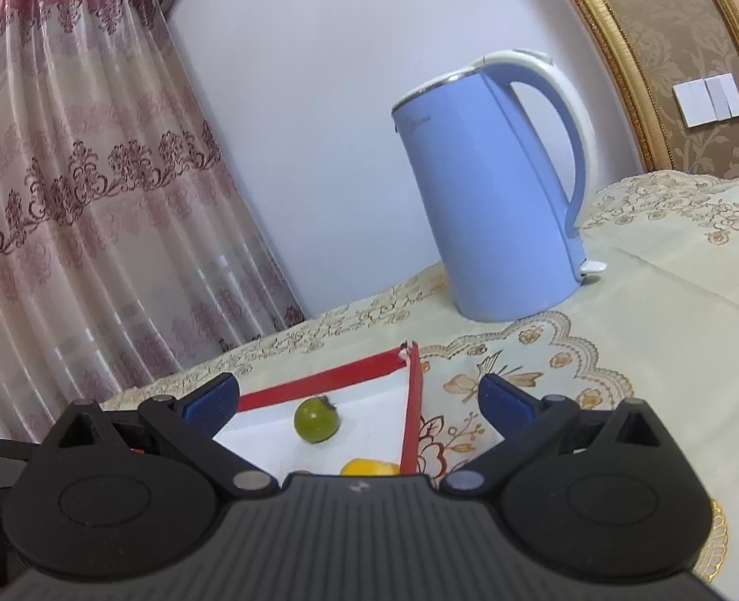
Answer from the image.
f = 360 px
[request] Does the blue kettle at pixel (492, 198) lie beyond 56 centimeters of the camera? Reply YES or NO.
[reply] NO
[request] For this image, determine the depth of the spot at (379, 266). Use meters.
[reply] 1.160 meters
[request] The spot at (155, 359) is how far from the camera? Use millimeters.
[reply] 988 millimeters
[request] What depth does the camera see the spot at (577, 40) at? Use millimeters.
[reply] 559 millimeters
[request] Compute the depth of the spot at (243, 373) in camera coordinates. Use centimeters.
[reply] 49.8 centimeters
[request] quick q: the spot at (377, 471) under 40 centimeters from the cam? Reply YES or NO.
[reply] YES
